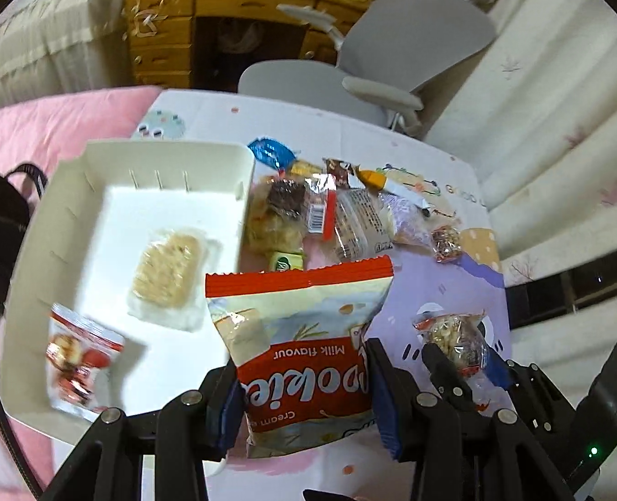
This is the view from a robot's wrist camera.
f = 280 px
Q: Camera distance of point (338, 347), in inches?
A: Around 3.5 in.
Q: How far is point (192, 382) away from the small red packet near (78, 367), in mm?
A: Around 122 mm, point to point.
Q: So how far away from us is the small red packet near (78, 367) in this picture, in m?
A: Looks like 0.183 m.
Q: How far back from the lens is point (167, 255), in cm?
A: The depth is 26.7 cm.
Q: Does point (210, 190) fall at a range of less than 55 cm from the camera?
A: Yes.
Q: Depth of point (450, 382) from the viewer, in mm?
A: It's 151 mm away.
